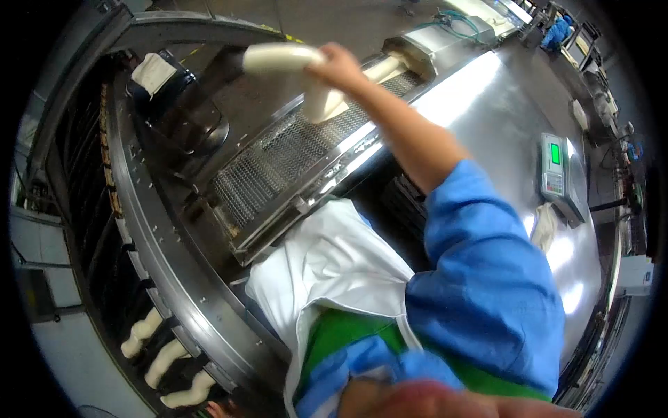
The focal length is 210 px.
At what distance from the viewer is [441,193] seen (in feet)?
0.75

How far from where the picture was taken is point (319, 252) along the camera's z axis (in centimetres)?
57.9

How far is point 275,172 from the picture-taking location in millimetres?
497

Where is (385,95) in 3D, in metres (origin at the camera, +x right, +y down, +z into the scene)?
(0.073, -0.161, 0.266)

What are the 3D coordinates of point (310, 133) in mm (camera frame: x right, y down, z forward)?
(-57, -190, 512)

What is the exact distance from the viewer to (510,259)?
14.1 centimetres

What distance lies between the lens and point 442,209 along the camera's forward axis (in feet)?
0.74

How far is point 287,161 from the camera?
0.50 m

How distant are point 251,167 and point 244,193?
0.222 ft

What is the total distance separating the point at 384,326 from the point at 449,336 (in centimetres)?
9.6

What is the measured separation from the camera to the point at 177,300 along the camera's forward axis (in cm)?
37.5

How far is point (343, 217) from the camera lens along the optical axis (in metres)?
0.59

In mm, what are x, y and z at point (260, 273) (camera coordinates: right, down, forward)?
(-217, 191, 594)

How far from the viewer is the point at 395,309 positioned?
0.785 feet
